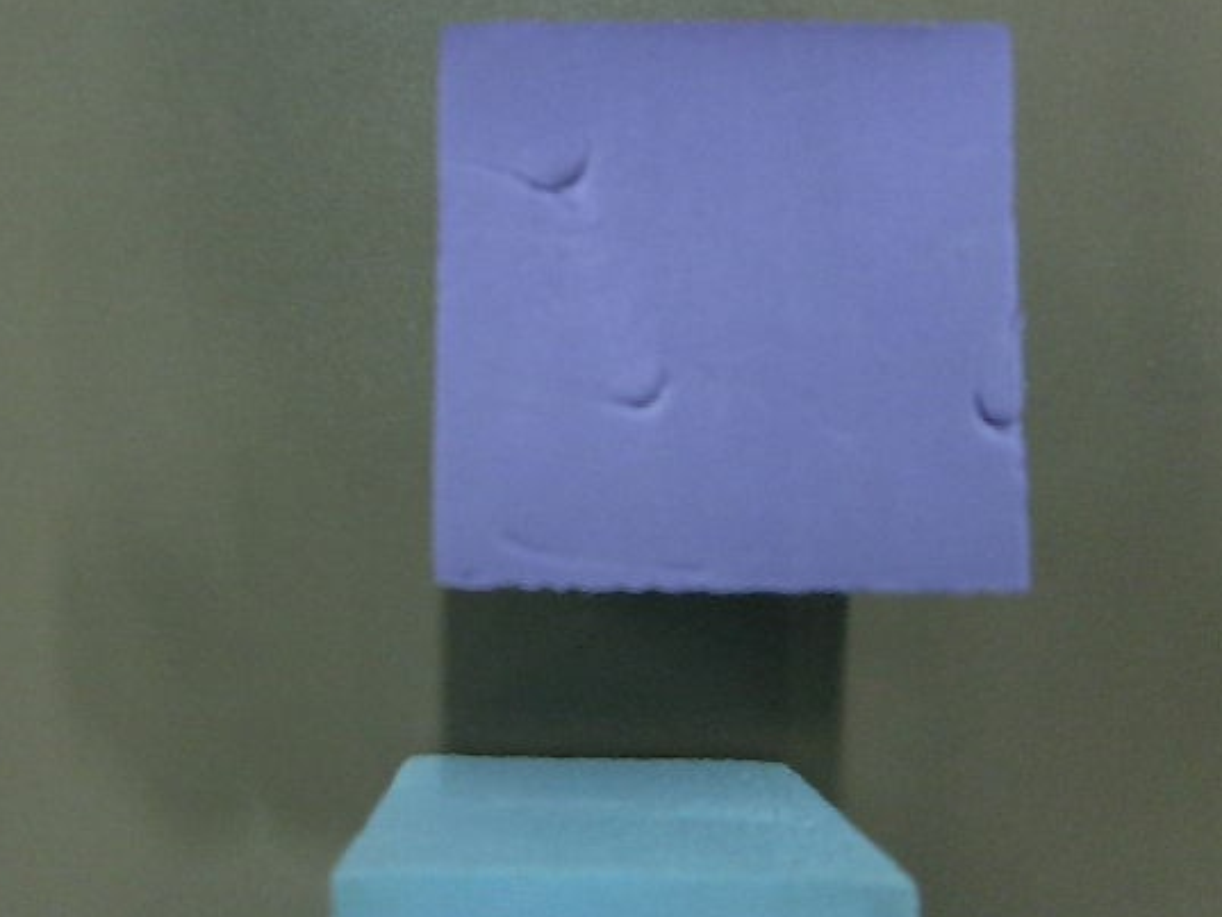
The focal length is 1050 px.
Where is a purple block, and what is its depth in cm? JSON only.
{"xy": [729, 306], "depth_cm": 10.9}
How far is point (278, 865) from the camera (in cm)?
16.6
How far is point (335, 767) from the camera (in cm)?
16.7
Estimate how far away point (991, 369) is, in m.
0.108
